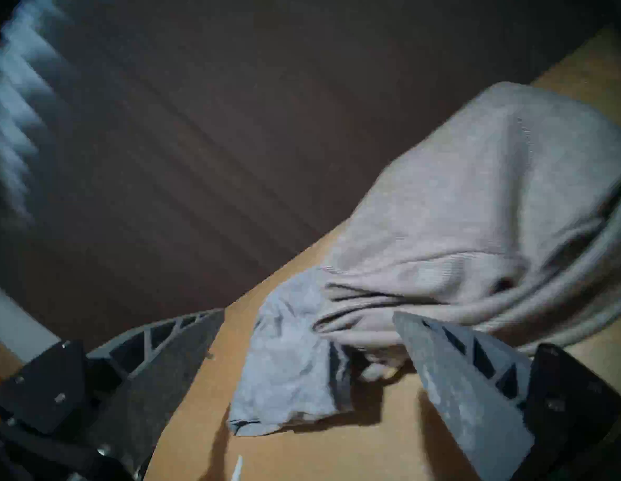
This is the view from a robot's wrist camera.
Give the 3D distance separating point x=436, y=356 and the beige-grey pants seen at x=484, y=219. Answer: Approx. 10.8 centimetres.
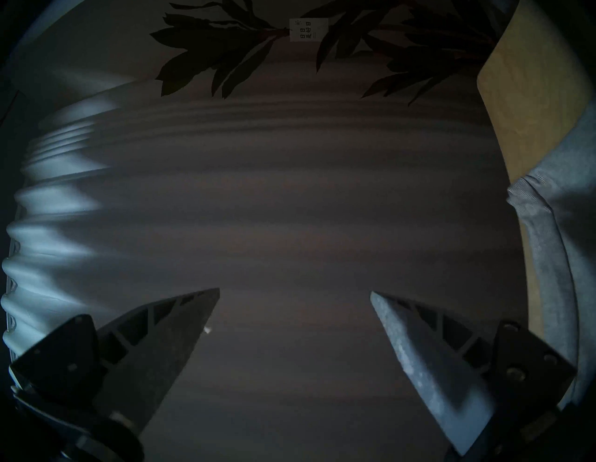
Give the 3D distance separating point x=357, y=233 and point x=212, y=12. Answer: Approx. 88.6 centimetres.
